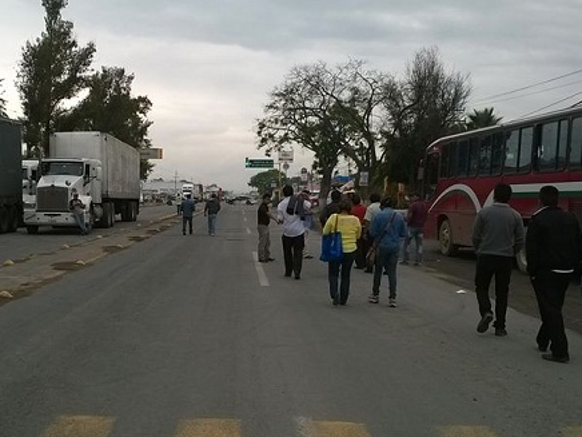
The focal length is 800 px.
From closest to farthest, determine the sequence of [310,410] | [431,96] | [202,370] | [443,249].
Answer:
[310,410] < [202,370] < [443,249] < [431,96]

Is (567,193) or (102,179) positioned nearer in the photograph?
(567,193)

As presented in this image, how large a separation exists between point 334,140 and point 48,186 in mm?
29474

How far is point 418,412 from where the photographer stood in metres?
6.47

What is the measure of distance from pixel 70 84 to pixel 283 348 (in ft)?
171

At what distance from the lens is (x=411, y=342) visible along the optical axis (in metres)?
9.56

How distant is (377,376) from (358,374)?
0.18 metres

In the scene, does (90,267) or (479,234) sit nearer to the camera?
(479,234)

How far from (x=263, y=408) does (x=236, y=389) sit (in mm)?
644

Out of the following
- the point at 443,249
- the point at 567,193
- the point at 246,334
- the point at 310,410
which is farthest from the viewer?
the point at 443,249

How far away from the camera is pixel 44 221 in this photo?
3041 cm

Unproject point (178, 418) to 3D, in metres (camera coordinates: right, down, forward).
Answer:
(-0.87, 1.54, 6.05)

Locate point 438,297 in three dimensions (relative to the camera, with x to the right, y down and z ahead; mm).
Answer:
(2556, 1374, 14112)

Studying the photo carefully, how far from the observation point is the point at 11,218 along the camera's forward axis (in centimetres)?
3168

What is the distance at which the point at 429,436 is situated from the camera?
5845 mm

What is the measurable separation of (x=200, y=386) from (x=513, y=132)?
49.5 ft

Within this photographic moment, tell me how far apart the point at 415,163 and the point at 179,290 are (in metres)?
40.2

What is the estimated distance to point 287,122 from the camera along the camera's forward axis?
59.5 m

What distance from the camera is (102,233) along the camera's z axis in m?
32.5

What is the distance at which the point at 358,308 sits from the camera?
12.4 meters

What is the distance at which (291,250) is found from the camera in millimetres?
16689

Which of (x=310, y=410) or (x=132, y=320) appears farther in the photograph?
(x=132, y=320)

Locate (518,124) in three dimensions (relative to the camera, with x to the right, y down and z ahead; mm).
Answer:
(5521, -2272, 19984)
